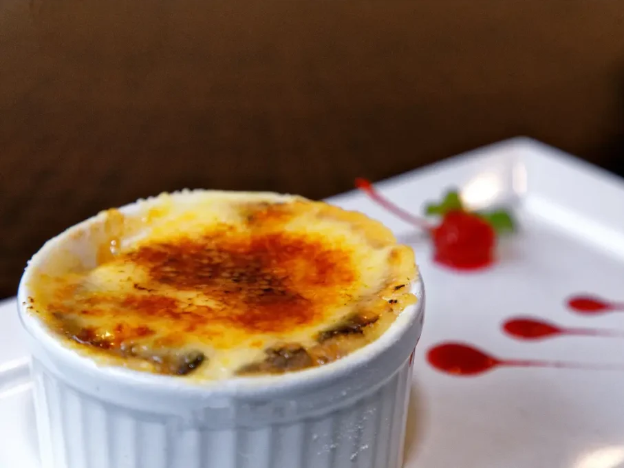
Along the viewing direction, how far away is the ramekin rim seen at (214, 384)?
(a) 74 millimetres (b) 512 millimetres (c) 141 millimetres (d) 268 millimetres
d
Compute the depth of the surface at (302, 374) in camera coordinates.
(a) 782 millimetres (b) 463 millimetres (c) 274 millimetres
c
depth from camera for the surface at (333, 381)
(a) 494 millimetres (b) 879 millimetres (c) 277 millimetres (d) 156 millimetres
c
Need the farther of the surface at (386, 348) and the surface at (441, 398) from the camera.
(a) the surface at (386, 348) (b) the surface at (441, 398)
b
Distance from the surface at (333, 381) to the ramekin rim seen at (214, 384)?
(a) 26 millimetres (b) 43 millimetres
a
